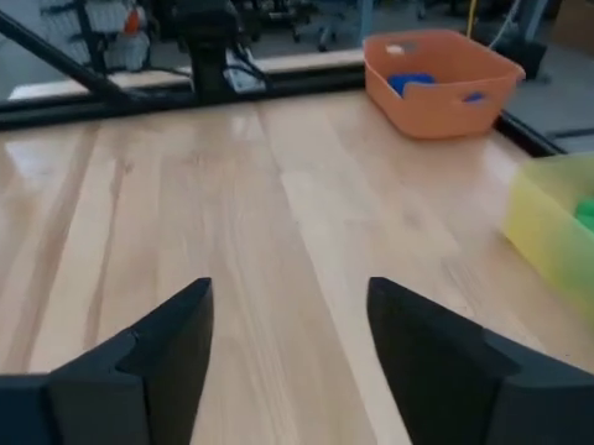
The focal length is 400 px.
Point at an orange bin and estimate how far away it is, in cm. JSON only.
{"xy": [448, 109], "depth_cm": 47.0}
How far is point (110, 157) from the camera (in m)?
0.521
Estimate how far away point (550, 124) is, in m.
2.158
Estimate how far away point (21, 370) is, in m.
0.295
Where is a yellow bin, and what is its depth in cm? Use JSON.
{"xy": [585, 270], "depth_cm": 28.6}
